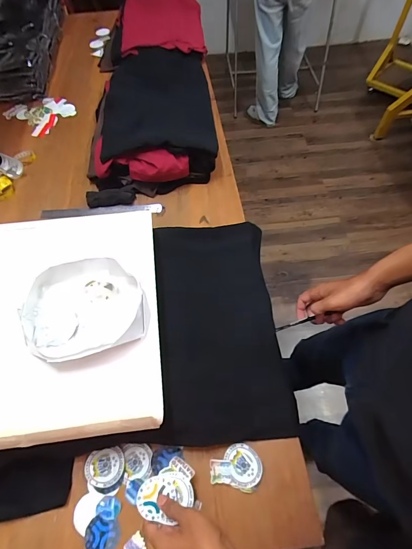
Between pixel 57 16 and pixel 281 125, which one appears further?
pixel 281 125

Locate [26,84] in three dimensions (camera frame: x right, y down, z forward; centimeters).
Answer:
(-60.8, -64.3, 107.2)

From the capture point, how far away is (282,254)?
173.4cm

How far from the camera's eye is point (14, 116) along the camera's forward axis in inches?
42.58

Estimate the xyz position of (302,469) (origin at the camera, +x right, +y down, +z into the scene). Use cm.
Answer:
(16.9, 34.1, 58.0)

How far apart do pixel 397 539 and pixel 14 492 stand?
713 mm

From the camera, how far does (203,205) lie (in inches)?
35.09

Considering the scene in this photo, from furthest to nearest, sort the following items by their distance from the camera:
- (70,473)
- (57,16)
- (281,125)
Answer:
(281,125) > (57,16) > (70,473)

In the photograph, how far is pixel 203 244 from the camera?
2.524ft

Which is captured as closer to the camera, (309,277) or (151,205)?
(151,205)

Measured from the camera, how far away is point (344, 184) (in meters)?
2.015

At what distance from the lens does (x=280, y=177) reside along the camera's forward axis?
2023 mm

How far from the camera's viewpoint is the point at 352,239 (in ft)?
5.908

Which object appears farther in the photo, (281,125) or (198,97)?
(281,125)

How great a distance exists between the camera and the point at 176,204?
0.885 m

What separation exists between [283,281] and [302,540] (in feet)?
3.984

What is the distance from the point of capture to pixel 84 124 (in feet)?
3.407

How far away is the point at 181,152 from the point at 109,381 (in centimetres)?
59.0

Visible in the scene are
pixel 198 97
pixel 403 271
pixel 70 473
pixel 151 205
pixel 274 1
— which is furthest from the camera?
pixel 274 1

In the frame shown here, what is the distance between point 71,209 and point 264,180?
1416 millimetres

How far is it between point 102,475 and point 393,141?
2.564 m

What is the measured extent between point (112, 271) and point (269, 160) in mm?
1789

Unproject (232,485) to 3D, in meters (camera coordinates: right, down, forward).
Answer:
(0.045, 0.357, 0.565)
